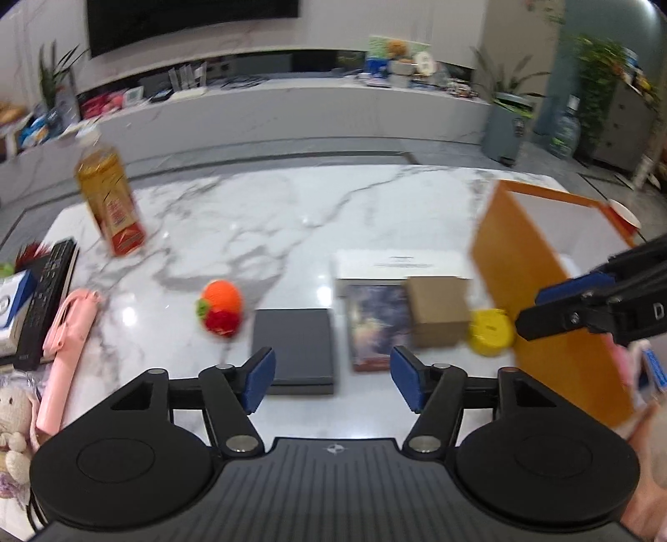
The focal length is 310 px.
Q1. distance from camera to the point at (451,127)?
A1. 1603 millimeters

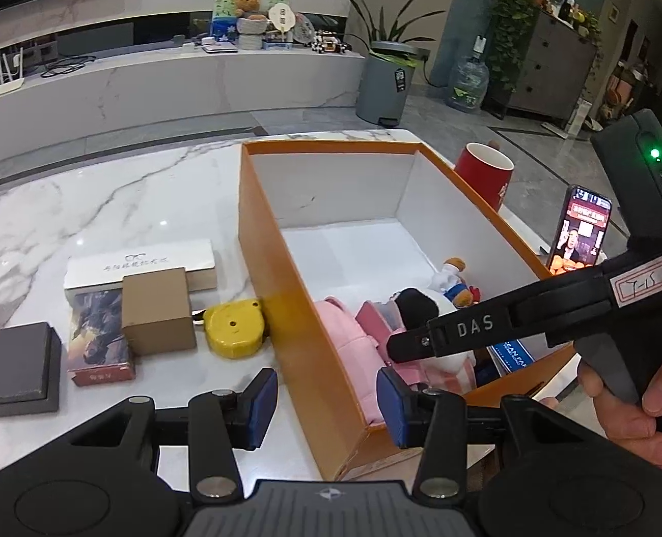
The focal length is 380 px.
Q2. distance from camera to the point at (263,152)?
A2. 353 millimeters

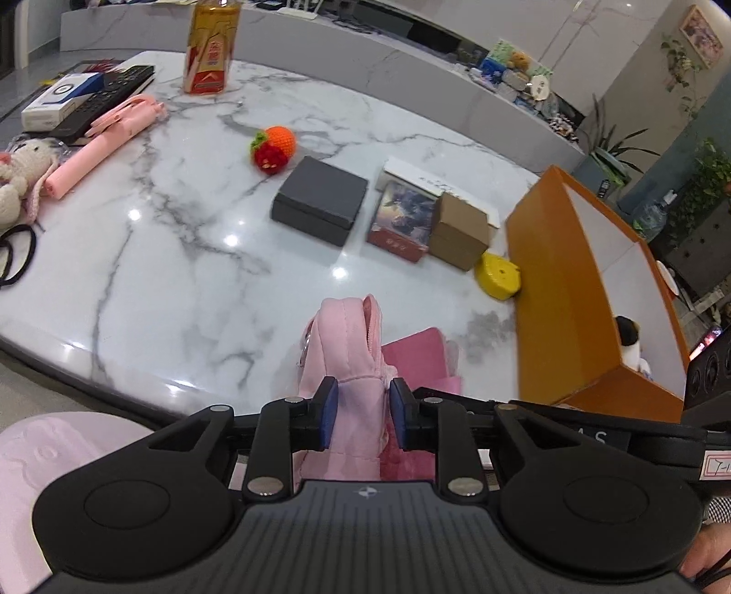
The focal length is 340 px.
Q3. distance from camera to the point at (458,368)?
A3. 264 millimeters

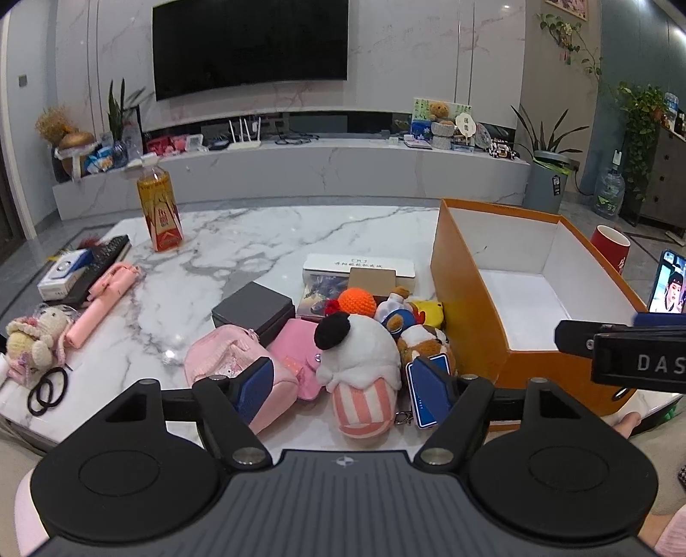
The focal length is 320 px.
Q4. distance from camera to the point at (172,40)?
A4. 1200 millimeters

